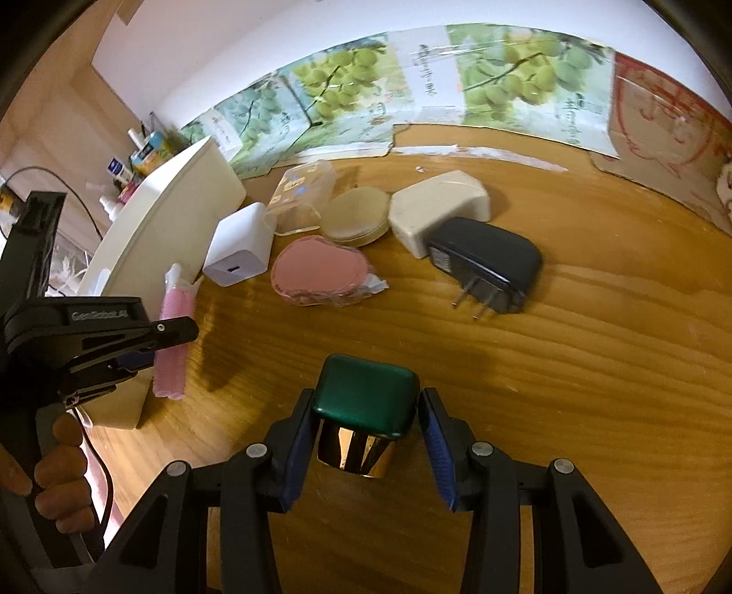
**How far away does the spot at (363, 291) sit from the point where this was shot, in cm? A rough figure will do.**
Roughly 16 centimetres from the viewpoint.

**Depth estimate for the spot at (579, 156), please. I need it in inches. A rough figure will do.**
Estimated at 6 inches.

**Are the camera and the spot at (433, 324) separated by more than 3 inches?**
Yes

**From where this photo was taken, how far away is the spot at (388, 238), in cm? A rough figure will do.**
About 18 centimetres.

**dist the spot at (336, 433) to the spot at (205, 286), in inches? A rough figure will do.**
~8 inches

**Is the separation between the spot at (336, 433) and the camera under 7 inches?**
Yes

